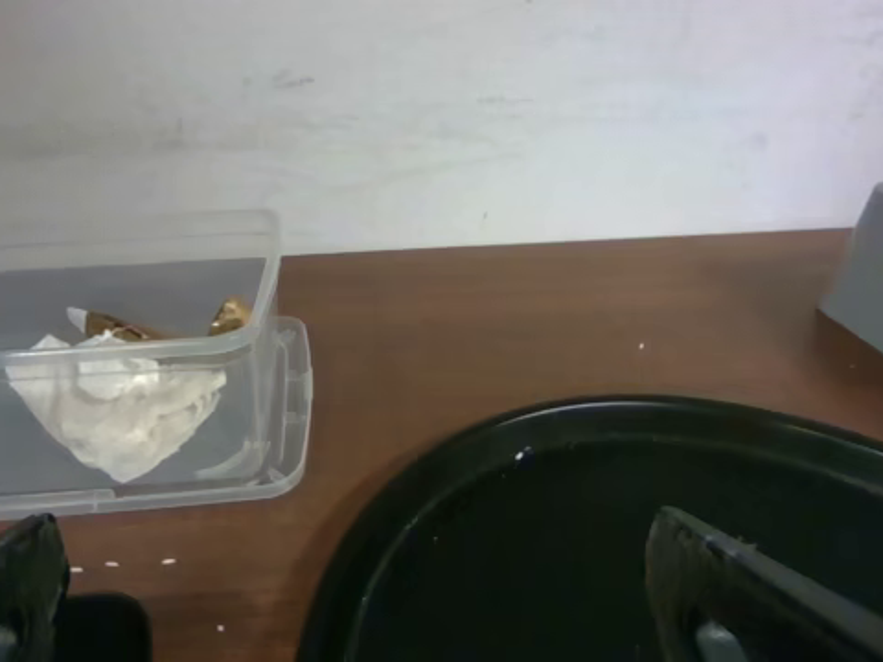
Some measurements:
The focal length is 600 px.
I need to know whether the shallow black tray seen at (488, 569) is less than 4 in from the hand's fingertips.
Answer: No
